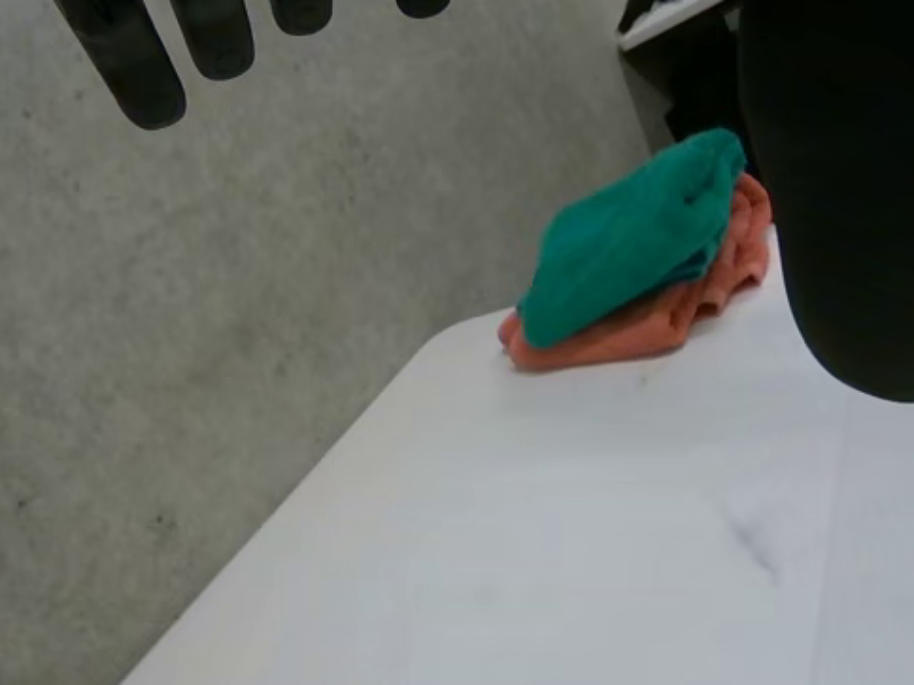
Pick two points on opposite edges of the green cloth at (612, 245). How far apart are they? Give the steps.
Real size: about 19.3 cm
Edges: (530, 285), (732, 189)
Size in pixels = sqrt((732 - 530)^2 + (285 - 189)^2) = 224 px
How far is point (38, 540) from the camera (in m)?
0.594
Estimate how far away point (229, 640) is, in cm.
57.2
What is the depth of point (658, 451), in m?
0.485
